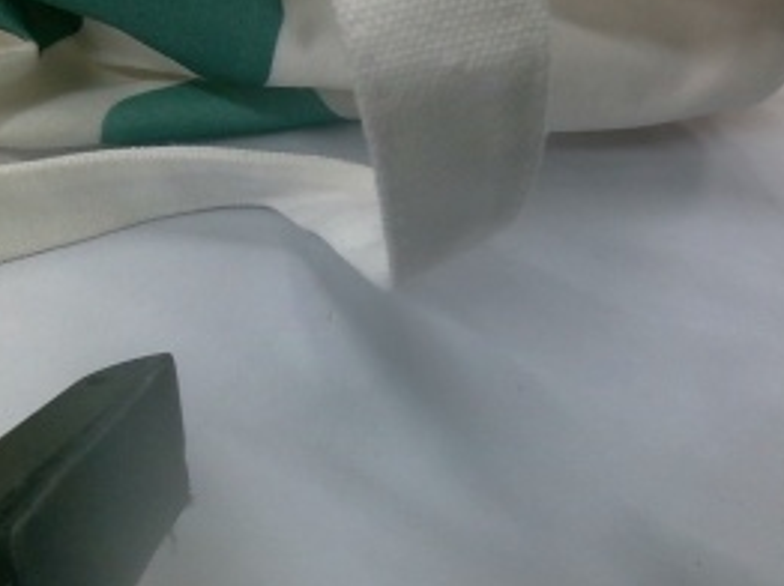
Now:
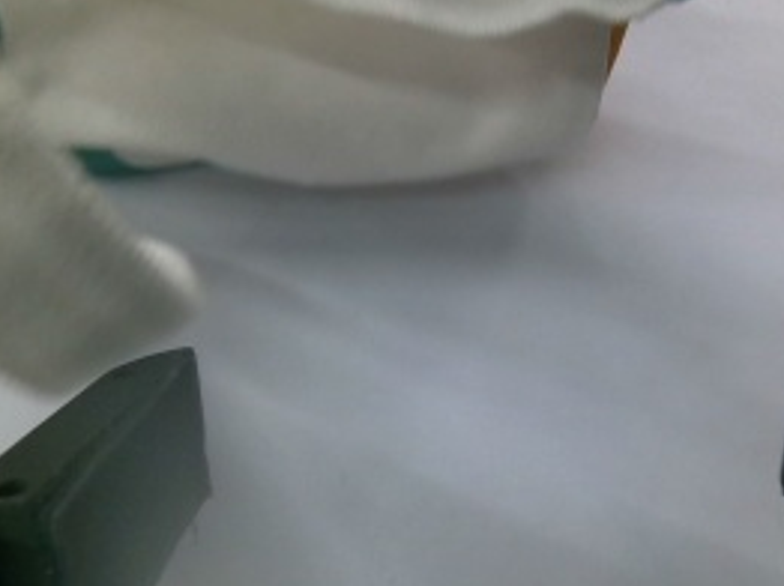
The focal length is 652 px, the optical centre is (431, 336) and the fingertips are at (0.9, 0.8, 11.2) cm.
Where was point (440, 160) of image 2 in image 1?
[651, 108]
